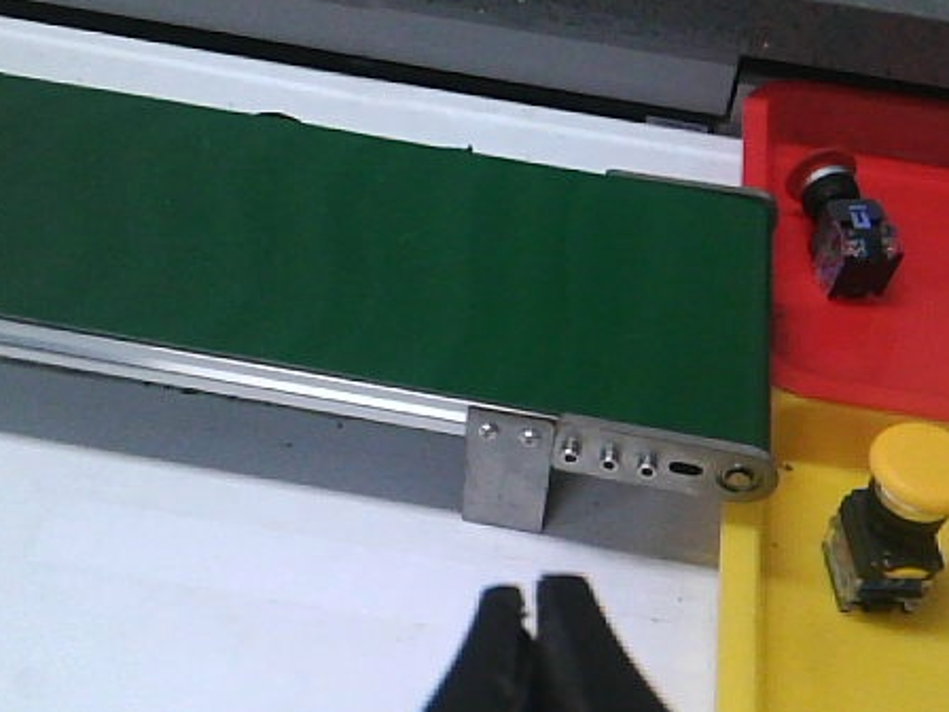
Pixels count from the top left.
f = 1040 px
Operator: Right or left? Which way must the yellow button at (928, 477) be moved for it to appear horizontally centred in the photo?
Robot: left
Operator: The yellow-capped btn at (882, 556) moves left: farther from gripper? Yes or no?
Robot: no
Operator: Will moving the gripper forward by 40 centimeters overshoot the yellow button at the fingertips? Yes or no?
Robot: yes
